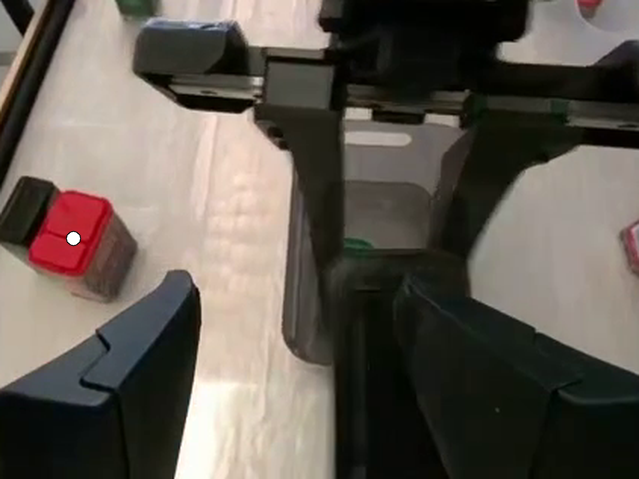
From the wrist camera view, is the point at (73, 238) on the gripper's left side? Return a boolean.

true

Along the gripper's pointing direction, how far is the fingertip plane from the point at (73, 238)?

roughly 241 millimeters

